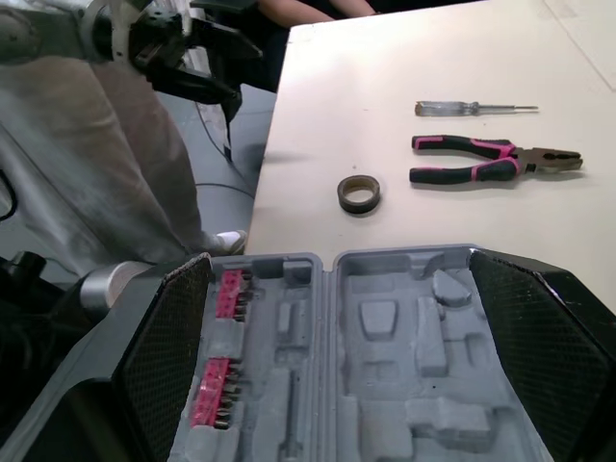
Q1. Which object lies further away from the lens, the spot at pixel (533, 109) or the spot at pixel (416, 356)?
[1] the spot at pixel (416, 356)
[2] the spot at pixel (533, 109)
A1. [2]

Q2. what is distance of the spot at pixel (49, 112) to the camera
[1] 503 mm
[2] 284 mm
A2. [1]

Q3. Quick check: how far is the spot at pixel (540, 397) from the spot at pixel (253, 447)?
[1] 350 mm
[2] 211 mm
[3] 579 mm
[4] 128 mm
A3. [2]

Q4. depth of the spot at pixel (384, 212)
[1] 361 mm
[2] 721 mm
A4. [1]

